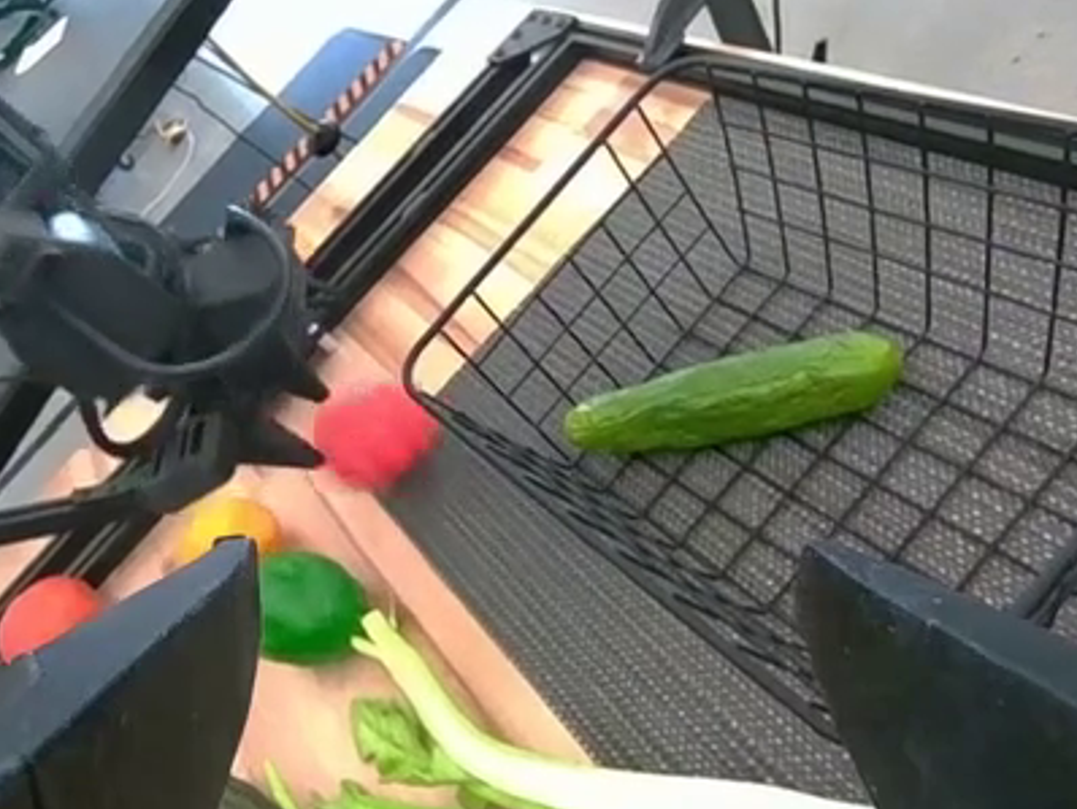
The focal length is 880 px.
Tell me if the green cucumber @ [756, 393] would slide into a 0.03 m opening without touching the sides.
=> no
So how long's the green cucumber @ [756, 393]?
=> 16.5 cm
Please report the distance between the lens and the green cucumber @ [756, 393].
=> 43.1 cm
